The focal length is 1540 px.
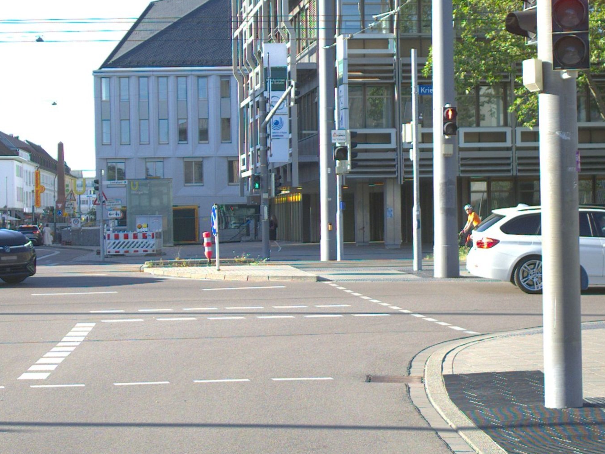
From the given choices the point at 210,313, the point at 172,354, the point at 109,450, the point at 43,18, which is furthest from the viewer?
the point at 43,18

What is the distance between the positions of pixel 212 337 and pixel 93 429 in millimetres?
7763

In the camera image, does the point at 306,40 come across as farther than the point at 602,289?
Yes

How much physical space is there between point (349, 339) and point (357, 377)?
13.2 ft

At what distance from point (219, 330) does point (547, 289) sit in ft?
30.2

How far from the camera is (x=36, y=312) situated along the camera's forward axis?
72.2 feet

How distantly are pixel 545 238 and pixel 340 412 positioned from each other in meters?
14.6

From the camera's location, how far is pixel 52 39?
121ft

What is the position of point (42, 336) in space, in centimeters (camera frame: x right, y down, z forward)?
(-311, 130, 1835)

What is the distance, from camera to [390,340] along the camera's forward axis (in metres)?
17.7

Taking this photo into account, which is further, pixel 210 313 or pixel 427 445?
pixel 210 313

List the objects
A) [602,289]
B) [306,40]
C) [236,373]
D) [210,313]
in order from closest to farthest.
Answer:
1. [236,373]
2. [210,313]
3. [602,289]
4. [306,40]

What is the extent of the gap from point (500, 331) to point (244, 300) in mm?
6471

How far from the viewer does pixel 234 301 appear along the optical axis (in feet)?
78.7

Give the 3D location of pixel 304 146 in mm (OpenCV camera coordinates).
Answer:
(105, -3486, 66970)

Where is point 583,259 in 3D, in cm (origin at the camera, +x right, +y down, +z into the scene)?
(462, 53, 2552)

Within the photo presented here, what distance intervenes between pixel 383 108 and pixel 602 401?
6099 cm

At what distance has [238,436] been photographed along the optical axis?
33.6 ft

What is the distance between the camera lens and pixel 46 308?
2294cm

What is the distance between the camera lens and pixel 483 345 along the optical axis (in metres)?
16.9

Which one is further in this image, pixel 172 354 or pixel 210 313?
pixel 210 313

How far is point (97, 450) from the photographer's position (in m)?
9.65

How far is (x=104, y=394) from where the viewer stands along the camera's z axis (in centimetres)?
1249
